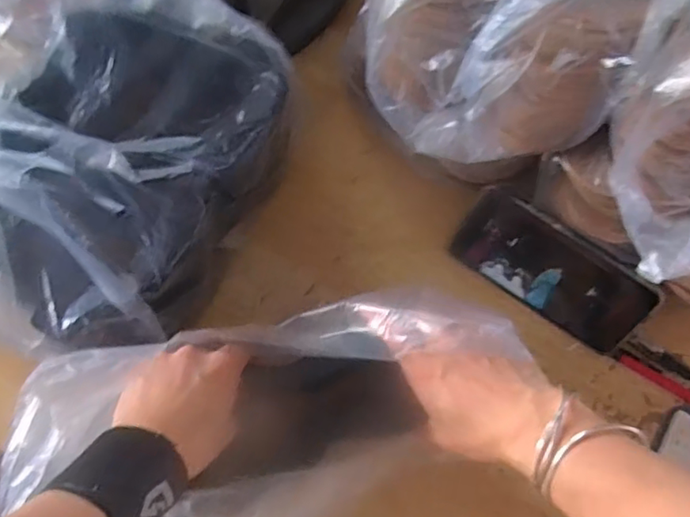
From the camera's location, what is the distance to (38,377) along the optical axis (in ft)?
1.01

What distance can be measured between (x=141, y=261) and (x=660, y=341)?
0.42 meters

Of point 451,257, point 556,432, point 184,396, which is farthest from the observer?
point 451,257

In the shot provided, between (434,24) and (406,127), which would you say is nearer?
(434,24)

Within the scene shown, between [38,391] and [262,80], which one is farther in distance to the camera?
[262,80]

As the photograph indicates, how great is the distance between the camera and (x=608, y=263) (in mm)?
450

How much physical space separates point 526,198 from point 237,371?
257 mm

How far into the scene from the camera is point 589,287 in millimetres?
468

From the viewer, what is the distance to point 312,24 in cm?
56.5

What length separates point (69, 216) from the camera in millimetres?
357

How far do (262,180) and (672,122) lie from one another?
298mm

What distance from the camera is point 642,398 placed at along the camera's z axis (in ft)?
1.61

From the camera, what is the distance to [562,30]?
320 millimetres

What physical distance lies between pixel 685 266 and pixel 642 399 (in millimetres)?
160

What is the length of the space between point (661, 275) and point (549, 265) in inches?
3.88

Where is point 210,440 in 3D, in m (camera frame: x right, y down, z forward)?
(-0.083, 0.113, 0.369)

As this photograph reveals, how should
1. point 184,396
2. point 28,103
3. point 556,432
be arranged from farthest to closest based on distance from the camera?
point 28,103, point 184,396, point 556,432

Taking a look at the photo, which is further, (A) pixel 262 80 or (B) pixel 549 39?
(A) pixel 262 80

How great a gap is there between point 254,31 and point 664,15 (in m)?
0.26

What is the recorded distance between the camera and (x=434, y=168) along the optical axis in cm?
52.1

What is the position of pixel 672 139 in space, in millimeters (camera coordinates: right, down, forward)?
(193, -70, 339)

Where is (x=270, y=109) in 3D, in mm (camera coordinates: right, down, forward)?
(-54, -108, 430)

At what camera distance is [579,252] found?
18.04 inches
